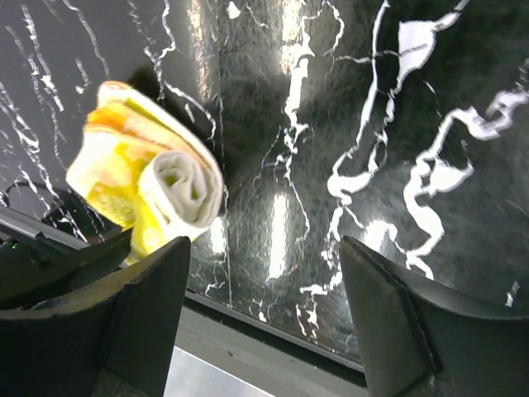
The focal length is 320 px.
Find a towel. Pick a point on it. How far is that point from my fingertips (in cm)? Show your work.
Where the fingertips would meet: pixel (263, 244), depth ≈ 14.9 cm
Towel: pixel (169, 167), depth ≈ 19.1 cm
Forward = object depth - fingertip depth = 19.1 - 14.9 = 4.2 cm
Right of the fingertips ≈ -5.6 cm
Down from the fingertips ≈ -4.0 cm
Distance = √(forward² + right² + down²) = √(4.2² + (-5.6)² + (-4.0)²) = 8.1 cm
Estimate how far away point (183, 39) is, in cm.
16.5
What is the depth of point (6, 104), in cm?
27.0
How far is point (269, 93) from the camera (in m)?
0.163
